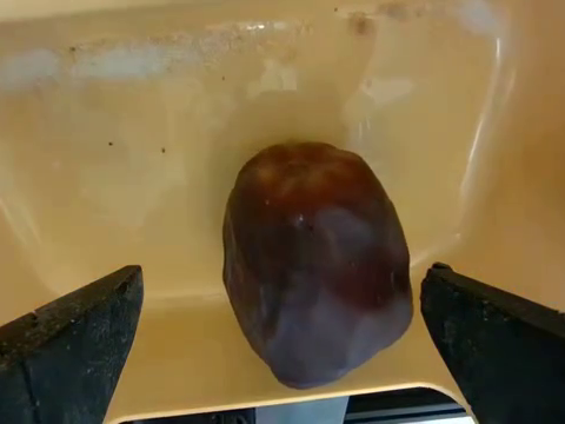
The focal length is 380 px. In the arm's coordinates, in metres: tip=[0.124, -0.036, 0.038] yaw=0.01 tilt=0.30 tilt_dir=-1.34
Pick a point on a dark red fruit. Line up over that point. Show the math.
Dark red fruit: pixel (317, 277)
Going straight down, the gripper lands at: (277, 278)
Gap right in the image ≈ 0.008 m
Gap up in the image ≈ 0.010 m
Image right, in the arm's axes = (cos(yaw), sin(yaw)) = (cos(0.01), sin(0.01)) = (1.000, 0.010)
Image up, in the arm's axes = (-sin(yaw), cos(yaw)) = (-0.010, 1.000)
Move = gap right × image right + gap up × image up = 0.008 × (1.000, 0.010) + 0.010 × (-0.010, 1.000) = (0.008, 0.010) m
Goal = tip + move = (0.124, -0.036) + (0.008, 0.010) = (0.132, -0.026) m
Length of the move = √(0.008² + 0.010²) = 0.013 m
Lined up before moving (within 0.02 m)? 0.013 < 0.02, so yes
